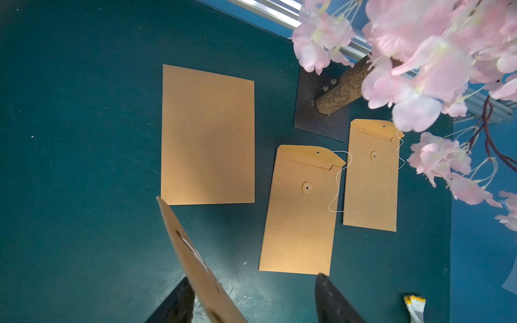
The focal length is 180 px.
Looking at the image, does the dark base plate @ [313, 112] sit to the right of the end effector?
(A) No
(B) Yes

B

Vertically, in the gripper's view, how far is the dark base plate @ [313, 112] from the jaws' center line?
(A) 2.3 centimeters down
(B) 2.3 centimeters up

B

